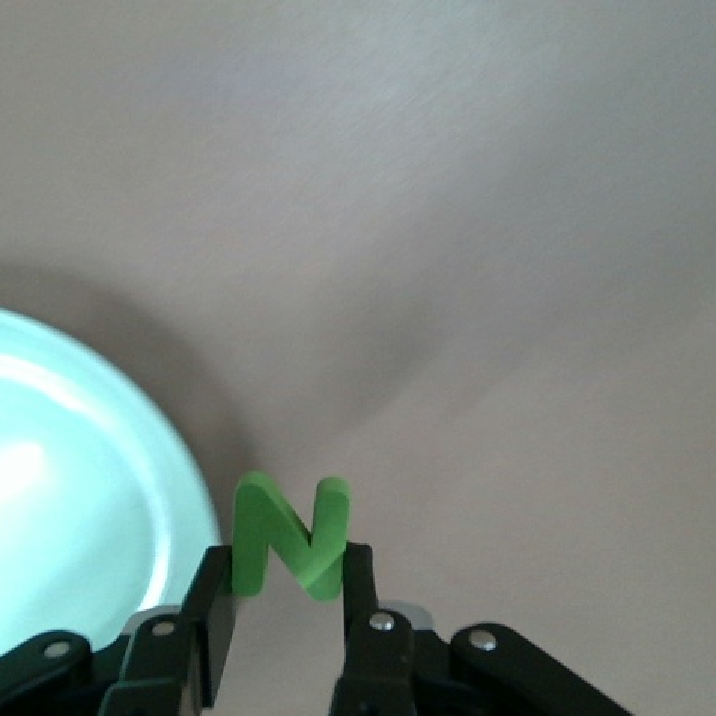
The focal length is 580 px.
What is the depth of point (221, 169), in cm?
21.2
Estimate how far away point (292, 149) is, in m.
0.212
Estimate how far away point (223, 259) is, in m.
0.219
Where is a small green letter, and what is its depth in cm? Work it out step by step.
Position in the image: (266, 521)
Opposite edges: (234, 533), (347, 539)
Size in the image = √((347 - 234)² + (539 - 533)²) = 113 px
True size ≈ 2.9 cm
Depth = focal length · true size / size in the image = 580 · 2.9 / 113 = 14.9 cm
